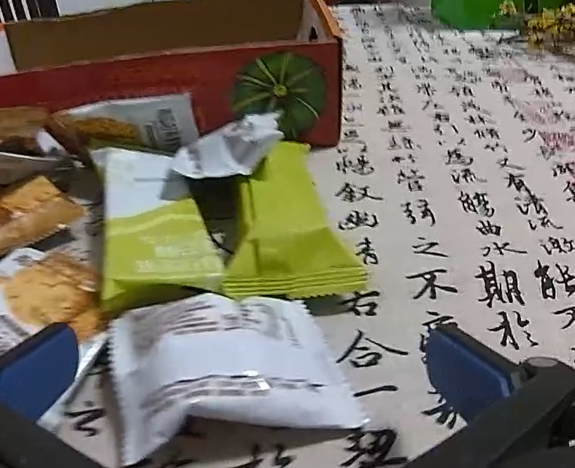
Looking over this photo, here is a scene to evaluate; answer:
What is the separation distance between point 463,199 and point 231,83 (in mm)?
150

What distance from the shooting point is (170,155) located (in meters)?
0.319

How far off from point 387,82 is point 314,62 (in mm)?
156

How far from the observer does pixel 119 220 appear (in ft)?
0.770

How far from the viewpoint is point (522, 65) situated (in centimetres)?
48.4

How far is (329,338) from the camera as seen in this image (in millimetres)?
206

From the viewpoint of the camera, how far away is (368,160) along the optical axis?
32.7 centimetres

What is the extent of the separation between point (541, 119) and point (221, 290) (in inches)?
11.56

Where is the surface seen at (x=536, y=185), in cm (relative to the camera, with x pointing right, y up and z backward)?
(14.5, 2.6, -29.1)

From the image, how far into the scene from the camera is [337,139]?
0.340 meters

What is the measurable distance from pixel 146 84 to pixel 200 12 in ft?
0.735

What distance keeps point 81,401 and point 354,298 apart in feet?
0.380

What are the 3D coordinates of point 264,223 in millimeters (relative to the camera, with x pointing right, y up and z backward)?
(-9, 4, -225)

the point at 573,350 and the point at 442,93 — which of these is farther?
the point at 442,93

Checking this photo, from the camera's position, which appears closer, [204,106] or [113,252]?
[113,252]

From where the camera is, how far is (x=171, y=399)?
0.499ft

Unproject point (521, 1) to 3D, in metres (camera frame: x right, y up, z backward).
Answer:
(0.299, 0.286, -0.594)

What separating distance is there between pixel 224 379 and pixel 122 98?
21.8 centimetres

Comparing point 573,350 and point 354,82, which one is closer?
point 573,350

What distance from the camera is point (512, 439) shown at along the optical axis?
0.220 ft

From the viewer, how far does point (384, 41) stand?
55.8 centimetres

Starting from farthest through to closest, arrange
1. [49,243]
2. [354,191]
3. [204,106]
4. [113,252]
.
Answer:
[204,106] > [354,191] > [49,243] > [113,252]

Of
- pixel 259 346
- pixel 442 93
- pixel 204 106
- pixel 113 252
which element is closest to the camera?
pixel 259 346
